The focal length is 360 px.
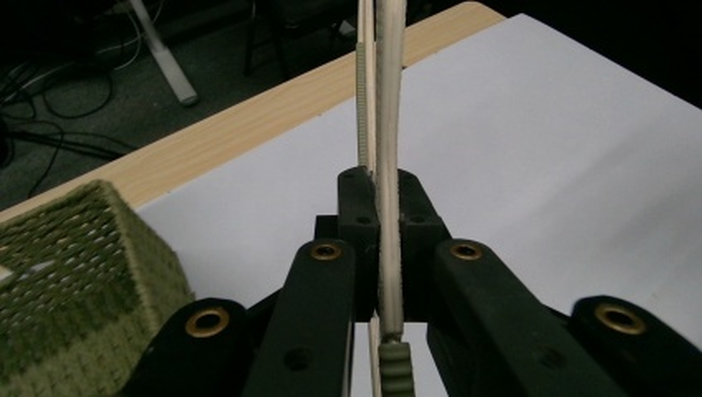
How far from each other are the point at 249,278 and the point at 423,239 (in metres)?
0.289

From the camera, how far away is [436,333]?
0.265 ft

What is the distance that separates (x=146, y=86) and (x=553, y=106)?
1.511m

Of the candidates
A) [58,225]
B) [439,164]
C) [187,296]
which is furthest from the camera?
[439,164]

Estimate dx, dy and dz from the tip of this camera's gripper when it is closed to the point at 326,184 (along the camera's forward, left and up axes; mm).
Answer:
(289, 37, 18)

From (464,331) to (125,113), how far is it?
162.3cm

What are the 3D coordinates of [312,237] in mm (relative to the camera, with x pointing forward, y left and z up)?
(365, 40, -39)

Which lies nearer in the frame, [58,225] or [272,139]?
[58,225]

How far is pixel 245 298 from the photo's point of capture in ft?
1.086

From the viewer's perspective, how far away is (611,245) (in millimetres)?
358

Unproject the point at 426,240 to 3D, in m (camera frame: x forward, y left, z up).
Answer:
(0.085, -0.018, -0.010)

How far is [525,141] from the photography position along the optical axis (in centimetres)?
43.2

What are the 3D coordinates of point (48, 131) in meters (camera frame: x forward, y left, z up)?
(1.325, 1.126, 0.251)

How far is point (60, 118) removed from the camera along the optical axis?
136.1 centimetres

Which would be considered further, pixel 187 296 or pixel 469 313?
pixel 187 296

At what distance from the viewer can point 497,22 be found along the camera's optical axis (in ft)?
1.940

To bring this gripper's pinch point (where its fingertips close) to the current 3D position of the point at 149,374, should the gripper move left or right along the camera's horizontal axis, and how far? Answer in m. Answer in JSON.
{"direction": "left", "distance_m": 0.038}

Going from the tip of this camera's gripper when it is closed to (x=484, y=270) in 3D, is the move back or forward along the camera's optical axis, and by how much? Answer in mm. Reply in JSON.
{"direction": "back", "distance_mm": 41}

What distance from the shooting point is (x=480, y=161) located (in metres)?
0.416

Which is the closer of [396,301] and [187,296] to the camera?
[396,301]

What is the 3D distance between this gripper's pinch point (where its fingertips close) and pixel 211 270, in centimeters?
28.3

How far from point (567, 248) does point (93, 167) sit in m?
1.430

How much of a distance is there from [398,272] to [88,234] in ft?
0.969

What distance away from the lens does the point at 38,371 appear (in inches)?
11.59

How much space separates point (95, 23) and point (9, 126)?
608 mm

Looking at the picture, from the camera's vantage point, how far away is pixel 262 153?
42.4cm

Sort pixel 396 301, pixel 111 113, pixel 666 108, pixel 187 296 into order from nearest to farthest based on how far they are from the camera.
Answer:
pixel 396 301 < pixel 187 296 < pixel 666 108 < pixel 111 113
